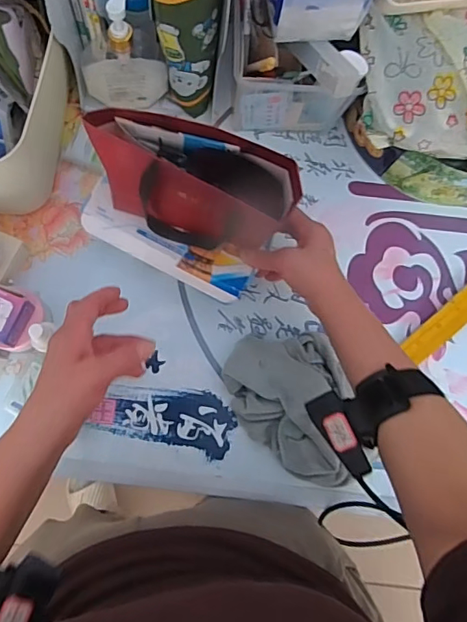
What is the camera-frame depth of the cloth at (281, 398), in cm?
49.1
